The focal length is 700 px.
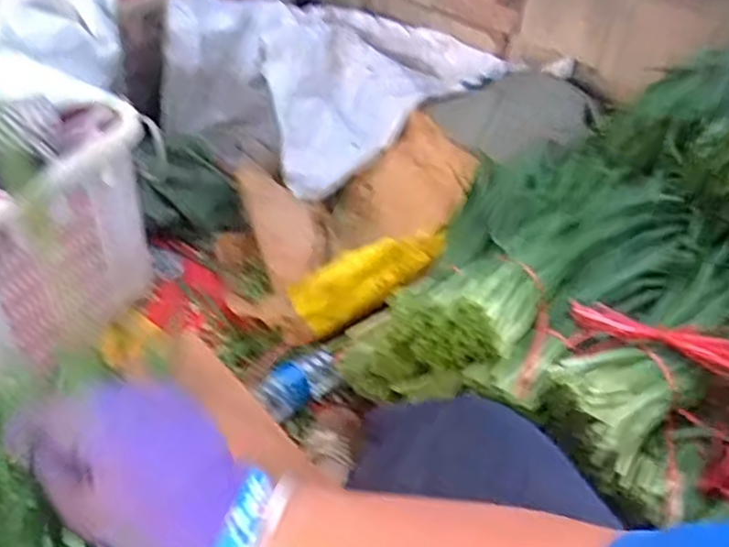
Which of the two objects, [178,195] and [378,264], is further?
[178,195]

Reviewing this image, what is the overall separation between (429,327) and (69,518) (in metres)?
0.512

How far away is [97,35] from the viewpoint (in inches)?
52.18

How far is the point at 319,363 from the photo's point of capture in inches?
42.98

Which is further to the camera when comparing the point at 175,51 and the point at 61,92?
the point at 175,51

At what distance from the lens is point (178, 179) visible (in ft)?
4.614

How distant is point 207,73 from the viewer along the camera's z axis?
151.8cm

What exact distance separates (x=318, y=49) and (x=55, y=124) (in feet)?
2.257

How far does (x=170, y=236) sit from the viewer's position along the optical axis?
54.06 inches

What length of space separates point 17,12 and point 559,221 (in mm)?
1090

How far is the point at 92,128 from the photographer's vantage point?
104.3 centimetres

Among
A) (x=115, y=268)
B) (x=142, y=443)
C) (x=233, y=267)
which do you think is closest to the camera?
(x=142, y=443)

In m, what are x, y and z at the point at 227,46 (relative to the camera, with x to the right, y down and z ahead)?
(-0.309, -0.512, 1.591)

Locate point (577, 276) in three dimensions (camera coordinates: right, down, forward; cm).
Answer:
(24.1, 0.3, 79.8)

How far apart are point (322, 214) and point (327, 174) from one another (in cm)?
12.4

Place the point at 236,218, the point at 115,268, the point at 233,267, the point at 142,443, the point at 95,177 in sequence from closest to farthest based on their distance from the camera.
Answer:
the point at 142,443 < the point at 95,177 < the point at 115,268 < the point at 233,267 < the point at 236,218

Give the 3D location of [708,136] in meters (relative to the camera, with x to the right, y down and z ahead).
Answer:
(0.454, -0.181, 0.931)

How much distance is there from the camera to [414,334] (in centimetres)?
81.3

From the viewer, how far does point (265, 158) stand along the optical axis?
5.189 feet

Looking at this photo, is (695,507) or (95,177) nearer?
(695,507)

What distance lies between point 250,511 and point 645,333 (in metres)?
0.521

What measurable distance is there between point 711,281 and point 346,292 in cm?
52.2

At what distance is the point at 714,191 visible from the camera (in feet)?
2.968
